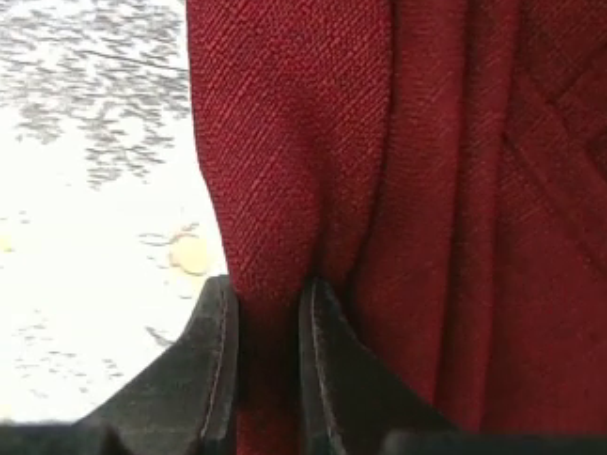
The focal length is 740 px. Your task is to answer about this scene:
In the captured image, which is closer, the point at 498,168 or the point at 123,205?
the point at 498,168

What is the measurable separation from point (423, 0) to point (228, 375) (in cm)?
6.8

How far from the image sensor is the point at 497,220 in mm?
132

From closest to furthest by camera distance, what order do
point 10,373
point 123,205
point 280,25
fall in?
point 280,25, point 123,205, point 10,373

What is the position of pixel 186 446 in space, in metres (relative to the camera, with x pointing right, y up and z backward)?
(-0.011, -0.020, -0.068)

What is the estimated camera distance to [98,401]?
0.641ft

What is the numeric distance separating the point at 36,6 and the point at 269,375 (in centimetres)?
10.7

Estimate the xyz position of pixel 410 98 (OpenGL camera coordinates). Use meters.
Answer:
(0.018, 0.022, -0.125)

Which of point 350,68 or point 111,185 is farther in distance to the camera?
point 111,185

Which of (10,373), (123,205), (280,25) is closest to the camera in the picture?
(280,25)

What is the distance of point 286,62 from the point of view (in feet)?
0.40

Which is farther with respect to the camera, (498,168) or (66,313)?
(66,313)

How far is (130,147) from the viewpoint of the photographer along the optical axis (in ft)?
0.56

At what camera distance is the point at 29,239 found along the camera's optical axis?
0.19 meters

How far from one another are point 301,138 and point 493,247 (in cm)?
3.9

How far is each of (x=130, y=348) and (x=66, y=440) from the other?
15.3cm

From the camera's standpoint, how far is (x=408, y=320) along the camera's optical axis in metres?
0.13

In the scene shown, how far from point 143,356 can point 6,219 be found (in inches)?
2.14

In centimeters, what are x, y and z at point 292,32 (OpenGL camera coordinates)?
(-0.2, 3.2, -12.2)

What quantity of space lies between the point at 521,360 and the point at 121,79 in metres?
0.11

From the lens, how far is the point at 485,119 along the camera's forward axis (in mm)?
127

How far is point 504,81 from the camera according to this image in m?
0.12

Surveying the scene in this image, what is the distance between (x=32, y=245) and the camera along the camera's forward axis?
194mm
